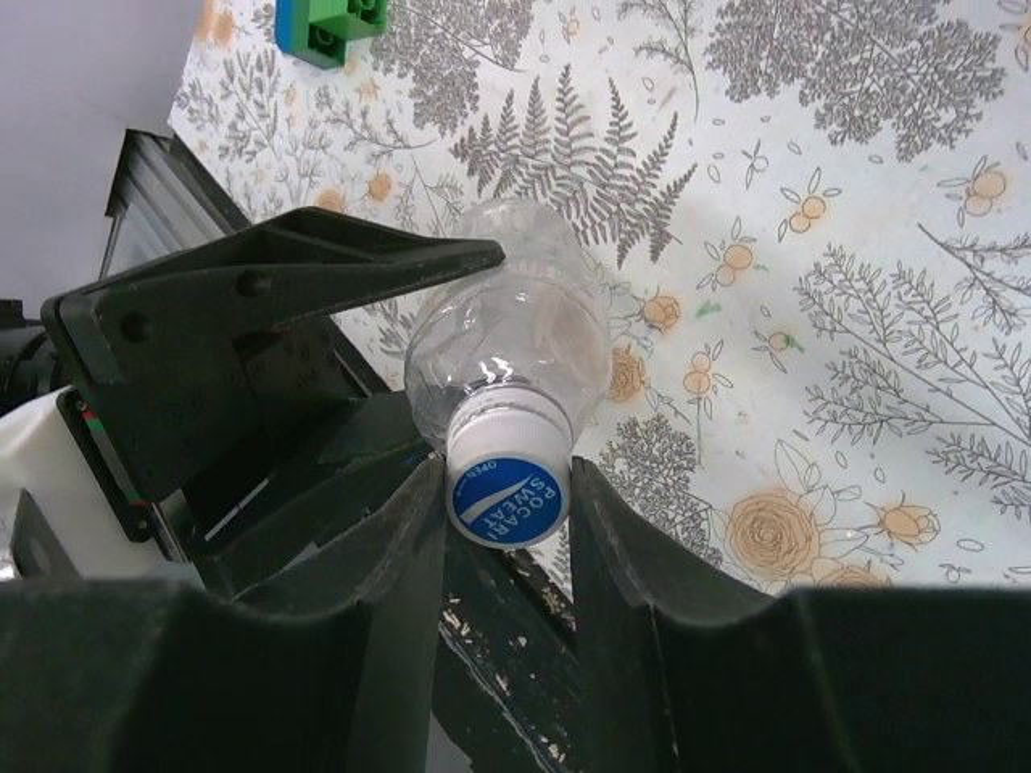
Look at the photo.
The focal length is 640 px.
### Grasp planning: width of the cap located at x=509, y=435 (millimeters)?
26 millimeters

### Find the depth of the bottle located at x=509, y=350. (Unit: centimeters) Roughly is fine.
17 centimeters

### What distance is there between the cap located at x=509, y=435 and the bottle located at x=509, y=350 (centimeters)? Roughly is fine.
4 centimeters

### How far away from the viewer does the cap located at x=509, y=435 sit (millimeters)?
137 millimeters

